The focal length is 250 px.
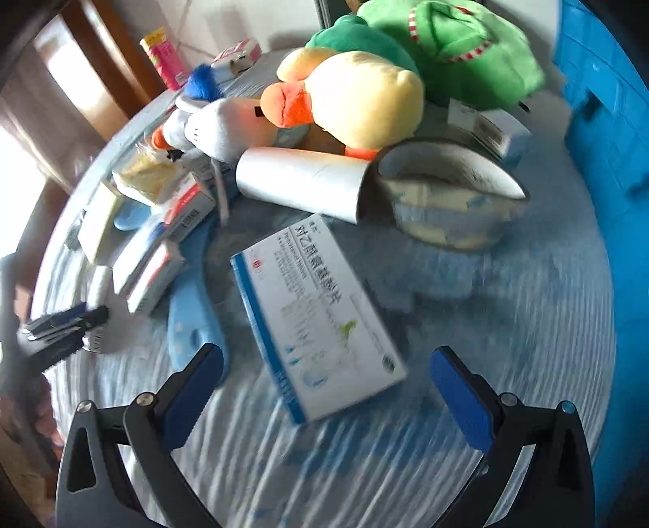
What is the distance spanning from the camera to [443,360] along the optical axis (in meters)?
0.09

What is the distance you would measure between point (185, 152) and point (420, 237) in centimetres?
23.0

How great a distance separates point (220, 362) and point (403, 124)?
0.16 meters

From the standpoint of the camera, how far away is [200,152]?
0.629 feet

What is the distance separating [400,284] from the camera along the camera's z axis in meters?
0.16

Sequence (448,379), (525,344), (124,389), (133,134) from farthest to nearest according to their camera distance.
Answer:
(133,134) → (124,389) → (525,344) → (448,379)

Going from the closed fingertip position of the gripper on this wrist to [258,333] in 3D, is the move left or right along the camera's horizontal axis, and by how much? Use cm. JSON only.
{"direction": "left", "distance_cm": 3.9}

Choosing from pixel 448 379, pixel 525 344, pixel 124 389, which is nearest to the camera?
pixel 448 379

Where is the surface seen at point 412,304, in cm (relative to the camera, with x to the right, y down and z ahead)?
(5.7, 1.9, 15.1)

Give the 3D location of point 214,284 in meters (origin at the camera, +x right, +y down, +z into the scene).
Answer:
(-0.085, 0.008, 0.181)

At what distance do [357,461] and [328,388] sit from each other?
56 millimetres

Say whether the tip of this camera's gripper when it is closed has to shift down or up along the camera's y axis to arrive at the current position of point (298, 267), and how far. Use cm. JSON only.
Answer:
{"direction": "up", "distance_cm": 4.1}

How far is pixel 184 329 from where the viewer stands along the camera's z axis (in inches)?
6.36

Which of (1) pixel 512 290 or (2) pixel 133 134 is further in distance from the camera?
(2) pixel 133 134

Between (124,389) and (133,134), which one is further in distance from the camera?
(133,134)

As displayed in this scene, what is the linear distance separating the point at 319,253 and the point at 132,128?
64.8cm

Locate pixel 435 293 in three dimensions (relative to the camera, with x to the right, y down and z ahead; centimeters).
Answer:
(7.3, 1.2, 15.1)

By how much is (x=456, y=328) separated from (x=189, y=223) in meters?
0.21

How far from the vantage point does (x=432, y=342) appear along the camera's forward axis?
140 millimetres

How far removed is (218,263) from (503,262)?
0.22 metres

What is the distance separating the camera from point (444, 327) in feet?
0.46

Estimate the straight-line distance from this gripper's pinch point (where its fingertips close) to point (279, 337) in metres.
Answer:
0.03

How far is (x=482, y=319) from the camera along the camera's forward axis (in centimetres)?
13.8

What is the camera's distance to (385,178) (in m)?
0.14

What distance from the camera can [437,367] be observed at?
0.10m

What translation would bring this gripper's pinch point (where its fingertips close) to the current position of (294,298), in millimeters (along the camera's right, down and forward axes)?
(-18, -23, 16)
